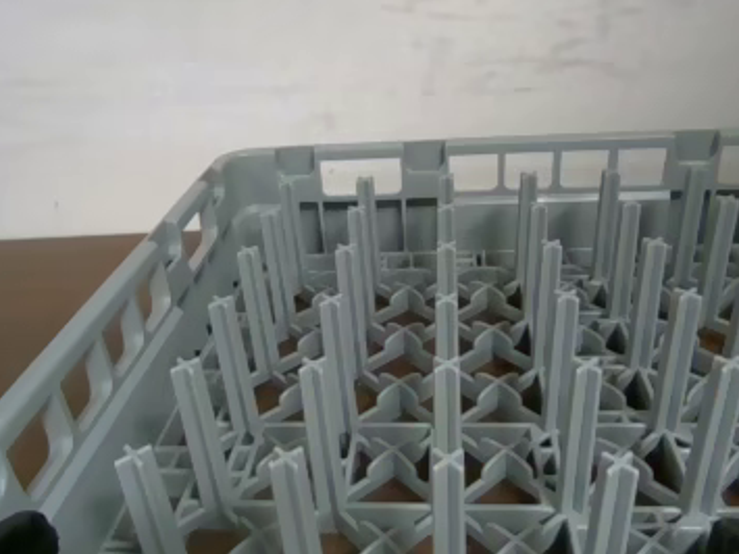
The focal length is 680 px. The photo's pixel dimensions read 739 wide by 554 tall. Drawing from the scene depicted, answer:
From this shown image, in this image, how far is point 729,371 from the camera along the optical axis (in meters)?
0.25

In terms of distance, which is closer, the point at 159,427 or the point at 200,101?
the point at 159,427

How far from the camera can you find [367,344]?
44.2cm

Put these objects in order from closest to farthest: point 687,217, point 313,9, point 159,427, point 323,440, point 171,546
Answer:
point 171,546 < point 323,440 < point 159,427 < point 687,217 < point 313,9

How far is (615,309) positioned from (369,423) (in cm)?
17.9

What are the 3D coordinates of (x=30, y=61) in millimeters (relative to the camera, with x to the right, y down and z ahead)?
(-291, -185, 586)

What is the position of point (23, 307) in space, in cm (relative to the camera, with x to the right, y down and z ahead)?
(-26.7, 2.4, 52.2)

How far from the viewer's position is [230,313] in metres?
0.34

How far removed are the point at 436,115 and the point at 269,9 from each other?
0.16 meters

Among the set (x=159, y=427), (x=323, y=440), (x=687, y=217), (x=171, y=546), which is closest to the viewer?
(x=171, y=546)

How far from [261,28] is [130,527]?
41.8 centimetres

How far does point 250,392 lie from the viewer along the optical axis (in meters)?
0.35

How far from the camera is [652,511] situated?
0.28m

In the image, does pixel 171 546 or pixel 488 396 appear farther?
pixel 488 396

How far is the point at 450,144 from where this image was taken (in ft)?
1.64

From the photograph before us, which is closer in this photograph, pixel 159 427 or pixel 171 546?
pixel 171 546

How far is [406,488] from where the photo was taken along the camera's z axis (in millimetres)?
325

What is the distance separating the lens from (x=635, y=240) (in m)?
0.45

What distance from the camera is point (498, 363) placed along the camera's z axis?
414mm

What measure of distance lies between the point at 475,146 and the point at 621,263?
0.14 m

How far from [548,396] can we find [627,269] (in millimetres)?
154

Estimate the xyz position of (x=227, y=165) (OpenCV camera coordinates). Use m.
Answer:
(-0.104, -0.081, 0.501)

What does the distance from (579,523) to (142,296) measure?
0.26m
